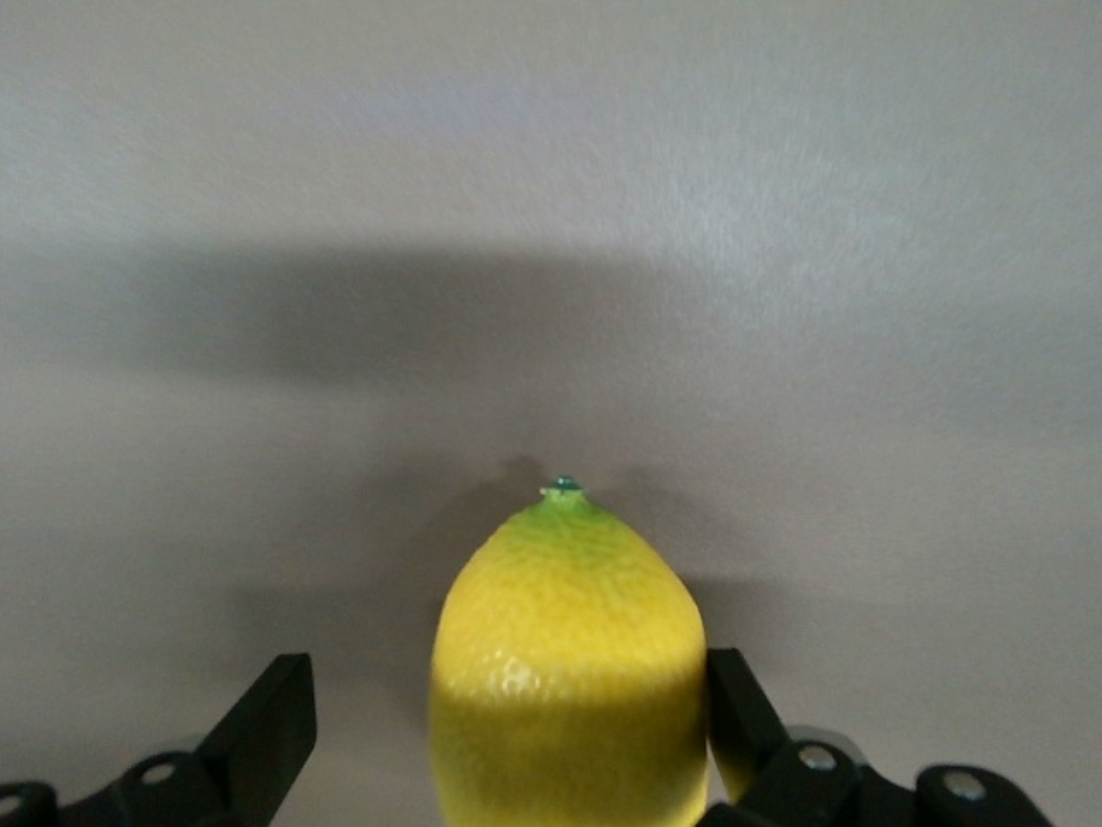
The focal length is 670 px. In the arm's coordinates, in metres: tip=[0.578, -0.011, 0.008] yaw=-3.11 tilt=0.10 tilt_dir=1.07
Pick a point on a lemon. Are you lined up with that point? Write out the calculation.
Lemon: pixel (569, 674)
Spot straight below the gripper: (511, 658)
Error right in the image ~ 0.016 m
Error up in the image ~ 0.023 m (measured in the arm's xy plane; from this camera angle, the point appears below the landing spot)
Image right, in the arm's axes = (cos(yaw), sin(yaw)) = (cos(-3.11), sin(-3.11)) = (-1.000, -0.032)
Image up, in the arm's axes = (-sin(yaw), cos(yaw)) = (0.032, -1.000)
Move = error right * image right + error up * image up = 0.016 * (-1.000, -0.032) + 0.023 * (0.032, -1.000) = (-0.015, -0.024) m
New position = tip + move = (0.578, -0.011) + (-0.015, -0.024) = (0.563, -0.035) m
Distance to move = sqrt((-0.015)**2 + (-0.024)**2) = 0.028 m
Lined up (within 0.02 m)? 0.028 >= 0.02, so no
